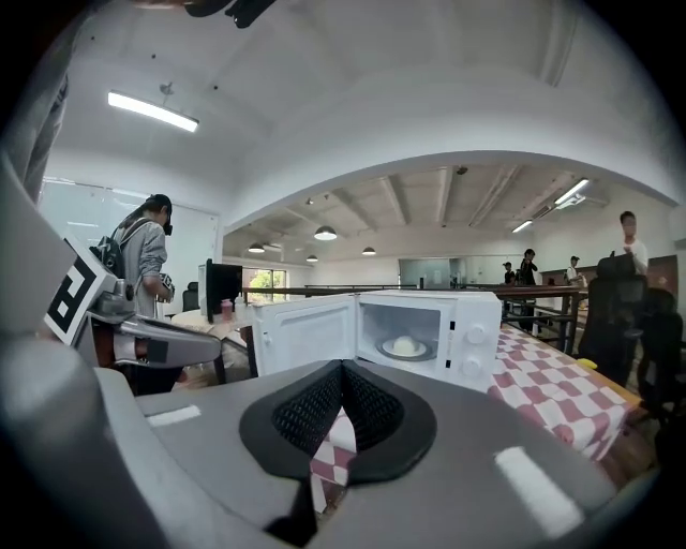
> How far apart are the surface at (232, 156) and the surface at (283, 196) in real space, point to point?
6.3 ft
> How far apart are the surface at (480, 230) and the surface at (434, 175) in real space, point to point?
7.9 ft
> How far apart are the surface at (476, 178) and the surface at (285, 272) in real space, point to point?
18.2 ft
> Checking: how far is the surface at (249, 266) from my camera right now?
14.4 ft
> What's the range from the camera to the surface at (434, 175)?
9.8 ft
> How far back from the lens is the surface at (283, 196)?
6.2 ft
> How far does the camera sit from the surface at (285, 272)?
15.8 ft
